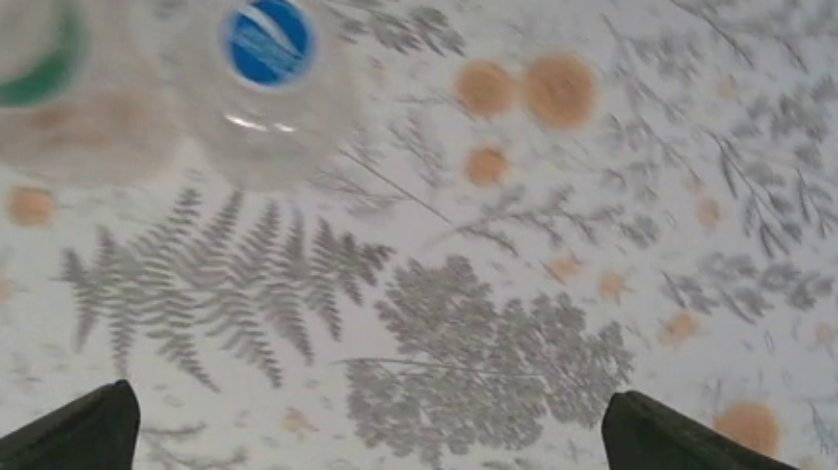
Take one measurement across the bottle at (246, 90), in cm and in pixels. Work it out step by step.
True size ≈ 8.2 cm
Edge pixels: (183, 109), (346, 62)
Size in the image = √((346 - 183)² + (109 - 62)²) = 170 px
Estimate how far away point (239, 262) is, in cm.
37.0
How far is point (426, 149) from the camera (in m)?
0.382
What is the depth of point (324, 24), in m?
0.370
